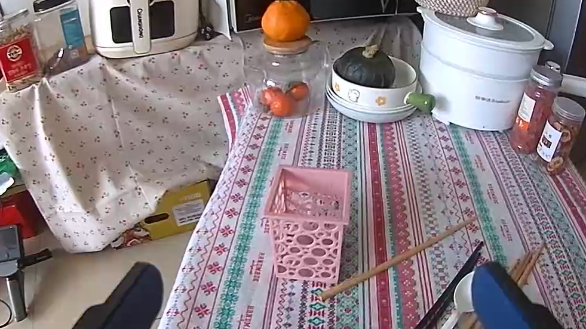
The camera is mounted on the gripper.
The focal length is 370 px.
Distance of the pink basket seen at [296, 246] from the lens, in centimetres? 34.5
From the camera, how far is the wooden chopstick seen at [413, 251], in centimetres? 40.6
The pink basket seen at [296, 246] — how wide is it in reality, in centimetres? 6.8
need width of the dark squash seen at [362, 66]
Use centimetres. 10.2
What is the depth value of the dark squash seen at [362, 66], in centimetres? 59.0
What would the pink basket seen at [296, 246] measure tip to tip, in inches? 4.7
